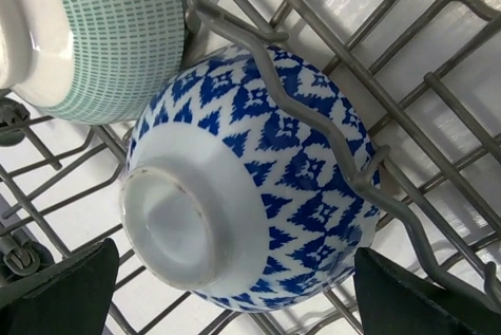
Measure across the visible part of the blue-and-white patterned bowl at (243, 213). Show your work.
Real span ~ 9.4 cm
Opposite edges: (148, 105), (317, 293)
Span in the image = sqrt((317 - 148)**2 + (293 - 105)**2) = 253 px
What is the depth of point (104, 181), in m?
0.274
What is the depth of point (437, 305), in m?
0.090
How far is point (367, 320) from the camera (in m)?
0.132
